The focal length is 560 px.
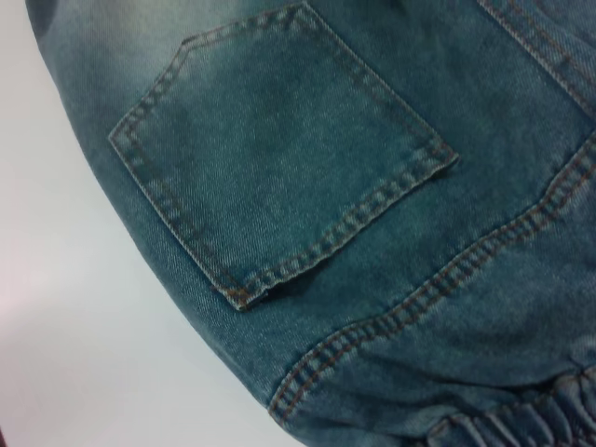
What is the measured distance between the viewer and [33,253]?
280 mm

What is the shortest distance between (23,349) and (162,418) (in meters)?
0.080

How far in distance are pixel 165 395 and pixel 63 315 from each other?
0.214ft

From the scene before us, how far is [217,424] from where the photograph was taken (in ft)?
0.771

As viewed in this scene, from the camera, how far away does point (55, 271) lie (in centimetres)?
27.4

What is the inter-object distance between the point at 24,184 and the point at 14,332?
75 millimetres

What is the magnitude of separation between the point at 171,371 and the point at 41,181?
0.123m

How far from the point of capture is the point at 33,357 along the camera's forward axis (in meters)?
0.265

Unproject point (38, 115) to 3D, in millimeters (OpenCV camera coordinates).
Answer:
(-140, -57, 300)

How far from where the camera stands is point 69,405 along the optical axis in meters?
0.254

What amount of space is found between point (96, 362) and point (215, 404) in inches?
2.40

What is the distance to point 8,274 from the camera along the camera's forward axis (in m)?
0.280

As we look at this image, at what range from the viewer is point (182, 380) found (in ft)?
0.799

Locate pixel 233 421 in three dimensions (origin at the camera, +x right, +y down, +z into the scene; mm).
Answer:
(-29, 81, 234)

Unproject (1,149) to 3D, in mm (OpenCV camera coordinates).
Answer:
(-160, -40, 301)

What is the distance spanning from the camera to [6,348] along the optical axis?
27.0 cm

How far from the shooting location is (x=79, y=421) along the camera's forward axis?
25.1 cm
